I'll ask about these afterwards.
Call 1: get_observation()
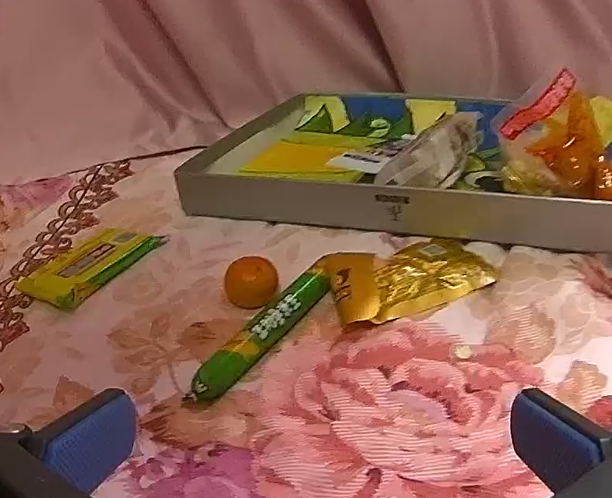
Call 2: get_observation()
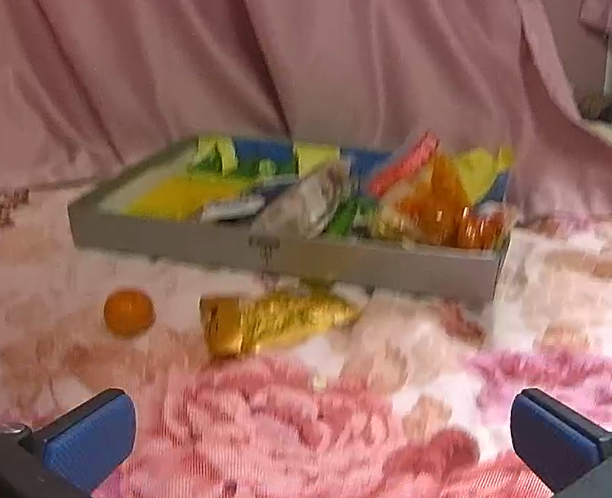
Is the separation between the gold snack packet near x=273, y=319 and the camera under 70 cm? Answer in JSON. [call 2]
{"value": true}
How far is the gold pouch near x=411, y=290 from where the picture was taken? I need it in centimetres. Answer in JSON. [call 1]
{"value_cm": 33.1}
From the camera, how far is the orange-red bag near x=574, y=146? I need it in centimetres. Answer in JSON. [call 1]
{"value_cm": 35.7}
